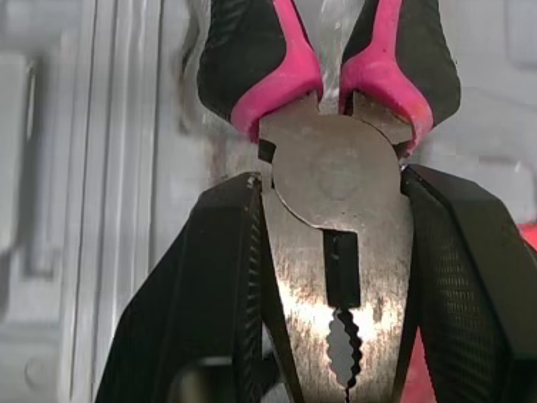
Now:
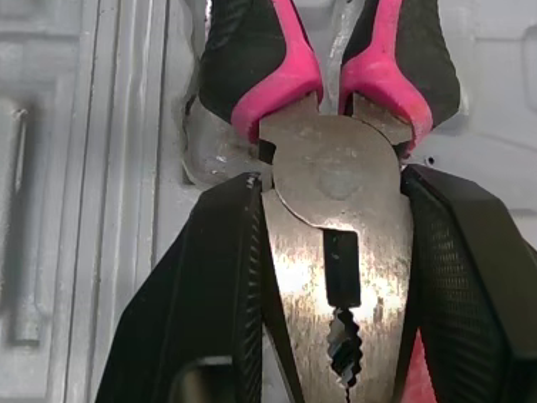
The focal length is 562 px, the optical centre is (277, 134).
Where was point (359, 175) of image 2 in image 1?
moved
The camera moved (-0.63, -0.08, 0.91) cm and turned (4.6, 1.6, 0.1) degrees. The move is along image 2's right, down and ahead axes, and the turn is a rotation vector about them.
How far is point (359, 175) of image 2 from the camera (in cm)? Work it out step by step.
Same point in image 1: it moved, so can't triangulate
Depth by eye ≈ 8.9 cm
